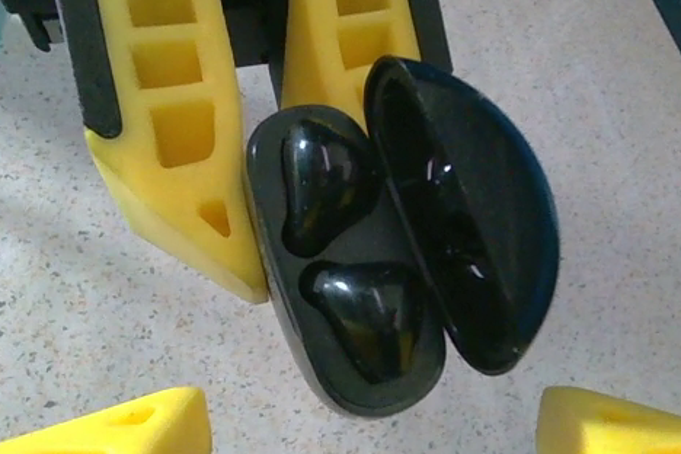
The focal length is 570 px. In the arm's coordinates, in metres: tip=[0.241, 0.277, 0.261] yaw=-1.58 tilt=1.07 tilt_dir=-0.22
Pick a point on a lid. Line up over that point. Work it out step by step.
Lid: pixel (467, 182)
Going straight down, the gripper lands at: (372, 415)
Error right in the image: about -0.001 m
Error up in the image: about 0.021 m
Image right, in the arm's axes = (cos(yaw), sin(yaw)) = (cos(-1.58), sin(-1.58)) = (-0.009, -1.000)
Image up, in the arm's axes = (-sin(yaw), cos(yaw)) = (1.000, -0.009)
Move = error right * image right + error up * image up = -0.001 * (-0.009, -1.000) + 0.021 * (1.000, -0.009) = (0.021, 0.001) m
Target = tip + move = (0.241, 0.277) + (0.021, 0.001) = (0.262, 0.278) m
Length of the move = sqrt(0.021^2 + 0.001^2) = 0.021 m
Lined up to begin with (within 0.02 m)? 0.021 >= 0.02, so no
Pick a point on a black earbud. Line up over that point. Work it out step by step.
Black earbud: pixel (373, 303)
Going straight down, the gripper lands at: (372, 415)
Error right in the image: about -0.008 m
Error up in the image: about 0.010 m
Image right, in the arm's axes = (cos(yaw), sin(yaw)) = (cos(-1.58), sin(-1.58)) = (-0.009, -1.000)
Image up, in the arm's axes = (-sin(yaw), cos(yaw)) = (1.000, -0.009)
Move = error right * image right + error up * image up = -0.008 * (-0.009, -1.000) + 0.010 * (1.000, -0.009) = (0.010, 0.008) m
Target = tip + move = (0.241, 0.277) + (0.010, 0.008) = (0.251, 0.285) m
Length of the move = sqrt(0.010^2 + 0.008^2) = 0.013 m
Lined up to begin with (within 0.02 m)? 0.013 < 0.02, so yes
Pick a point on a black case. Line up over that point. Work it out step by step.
Black case: pixel (457, 226)
Going straight down, the gripper lands at: (372, 415)
Error right in the image: about 0.000 m
Error up in the image: about 0.018 m
Image right, in the arm's axes = (cos(yaw), sin(yaw)) = (cos(-1.58), sin(-1.58)) = (-0.009, -1.000)
Image up, in the arm's axes = (-sin(yaw), cos(yaw)) = (1.000, -0.009)
Move = error right * image right + error up * image up = 0.000 * (-0.009, -1.000) + 0.018 * (1.000, -0.009) = (0.018, 0.000) m
Target = tip + move = (0.241, 0.277) + (0.018, 0.000) = (0.259, 0.277) m
Length of the move = sqrt(0.018^2 + 0.000^2) = 0.018 m
Lined up to begin with (within 0.02 m)? 0.018 < 0.02, so yes
